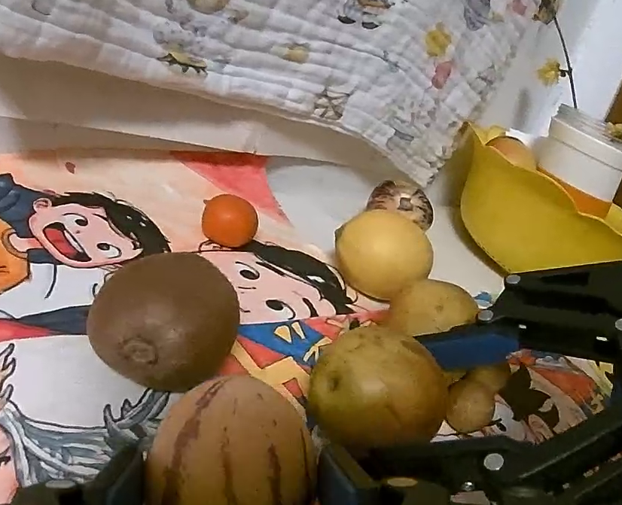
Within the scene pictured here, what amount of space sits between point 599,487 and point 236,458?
0.115m

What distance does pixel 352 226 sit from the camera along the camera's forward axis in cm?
33.7

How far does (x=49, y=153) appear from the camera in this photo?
1.024 ft

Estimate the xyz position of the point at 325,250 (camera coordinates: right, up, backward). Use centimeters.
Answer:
(1.0, 0.2, -38.6)

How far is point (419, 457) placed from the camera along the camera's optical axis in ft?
0.602

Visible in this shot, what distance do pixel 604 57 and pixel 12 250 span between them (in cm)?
63.5

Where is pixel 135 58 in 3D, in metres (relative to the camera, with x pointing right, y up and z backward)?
(-0.088, 0.105, -0.272)

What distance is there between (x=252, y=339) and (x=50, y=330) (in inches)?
3.75

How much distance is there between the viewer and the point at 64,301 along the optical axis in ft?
0.761

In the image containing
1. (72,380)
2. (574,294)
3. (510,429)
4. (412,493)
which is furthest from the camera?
(510,429)

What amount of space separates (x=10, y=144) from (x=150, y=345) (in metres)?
0.193

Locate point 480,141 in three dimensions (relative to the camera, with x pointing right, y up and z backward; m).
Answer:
(0.151, 0.099, -0.473)

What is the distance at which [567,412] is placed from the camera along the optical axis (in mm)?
327

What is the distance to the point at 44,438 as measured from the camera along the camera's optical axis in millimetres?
164

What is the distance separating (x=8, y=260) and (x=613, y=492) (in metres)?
0.269

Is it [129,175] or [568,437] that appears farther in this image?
[129,175]

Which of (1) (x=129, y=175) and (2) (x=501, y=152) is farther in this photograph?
(2) (x=501, y=152)

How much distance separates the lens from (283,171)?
0.440m

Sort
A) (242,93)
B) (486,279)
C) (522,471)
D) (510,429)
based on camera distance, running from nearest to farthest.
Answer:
(522,471) < (510,429) < (242,93) < (486,279)

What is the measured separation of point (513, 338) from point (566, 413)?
0.142 metres

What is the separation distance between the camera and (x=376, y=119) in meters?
0.423

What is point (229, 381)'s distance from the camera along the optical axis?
0.153 metres

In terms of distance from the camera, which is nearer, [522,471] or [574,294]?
[522,471]
